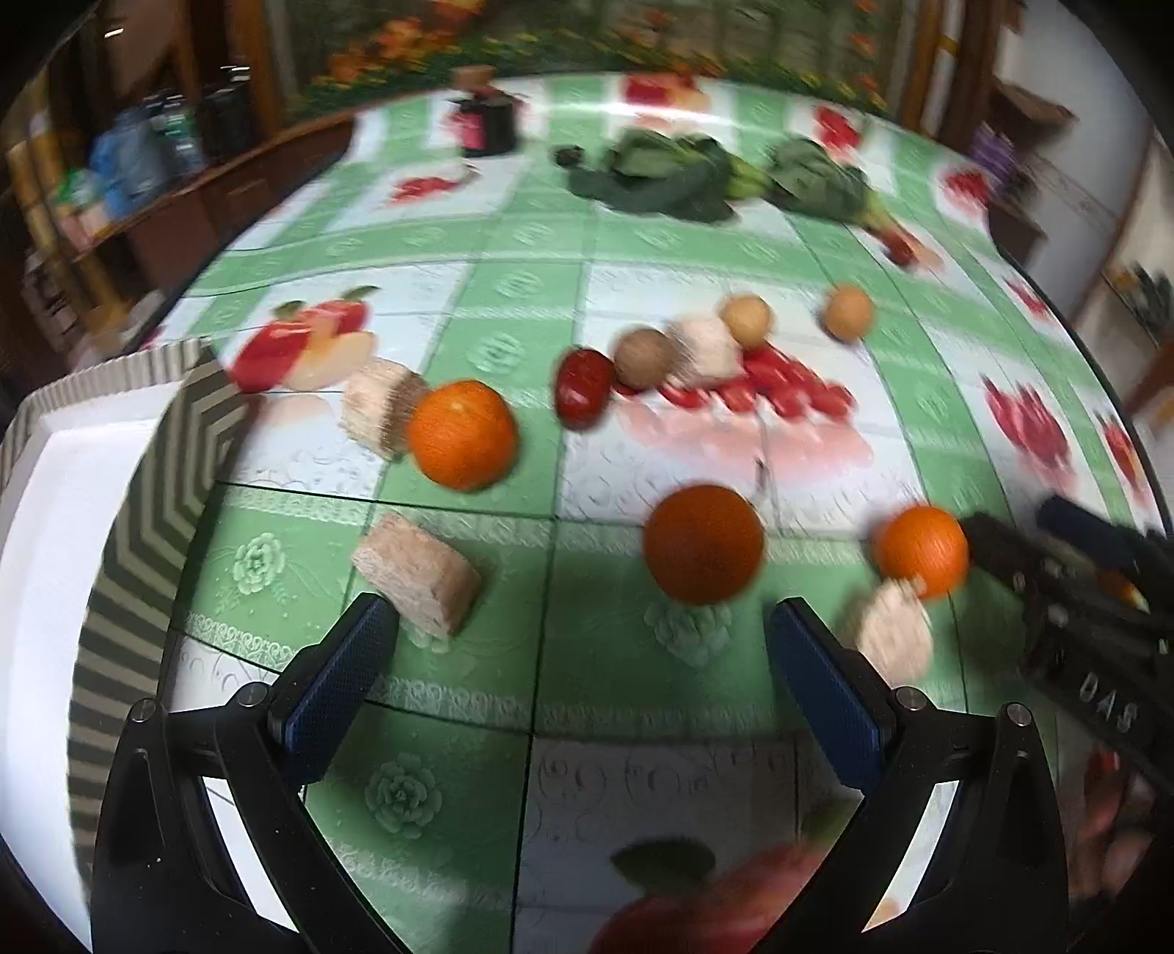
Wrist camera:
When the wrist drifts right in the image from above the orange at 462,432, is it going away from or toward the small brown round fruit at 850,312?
toward
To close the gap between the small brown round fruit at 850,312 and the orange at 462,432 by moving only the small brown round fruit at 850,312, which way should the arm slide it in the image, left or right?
left
